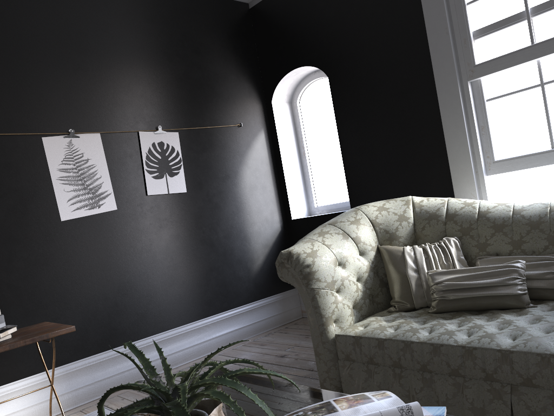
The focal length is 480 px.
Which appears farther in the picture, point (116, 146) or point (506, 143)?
point (116, 146)

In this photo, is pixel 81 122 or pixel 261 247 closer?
pixel 81 122

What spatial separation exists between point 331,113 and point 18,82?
2.94 metres

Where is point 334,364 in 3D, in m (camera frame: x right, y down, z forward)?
(0.34, 0.87, 2.84)

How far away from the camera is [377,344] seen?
2583mm

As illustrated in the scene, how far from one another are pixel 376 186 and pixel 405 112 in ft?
2.31

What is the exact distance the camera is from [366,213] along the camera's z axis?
3338 millimetres

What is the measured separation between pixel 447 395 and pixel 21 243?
9.90 feet

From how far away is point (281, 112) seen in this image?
211 inches

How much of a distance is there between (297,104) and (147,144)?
1.89m

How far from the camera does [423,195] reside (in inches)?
161

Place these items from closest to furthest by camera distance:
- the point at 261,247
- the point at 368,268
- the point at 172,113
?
1. the point at 368,268
2. the point at 172,113
3. the point at 261,247

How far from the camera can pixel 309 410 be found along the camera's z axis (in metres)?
1.24

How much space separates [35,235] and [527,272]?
131 inches

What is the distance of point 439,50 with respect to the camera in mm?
3675

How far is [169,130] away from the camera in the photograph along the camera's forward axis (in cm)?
445

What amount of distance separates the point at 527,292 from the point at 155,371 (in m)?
2.19

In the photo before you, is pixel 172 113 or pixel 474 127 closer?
pixel 474 127

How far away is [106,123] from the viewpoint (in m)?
4.05

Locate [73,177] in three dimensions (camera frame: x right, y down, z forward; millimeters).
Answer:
(-1618, -315, 3811)

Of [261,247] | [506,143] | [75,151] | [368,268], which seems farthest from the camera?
[261,247]

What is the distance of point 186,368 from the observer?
411 cm

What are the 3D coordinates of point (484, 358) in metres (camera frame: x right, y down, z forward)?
(0.93, 0.63, 2.16)
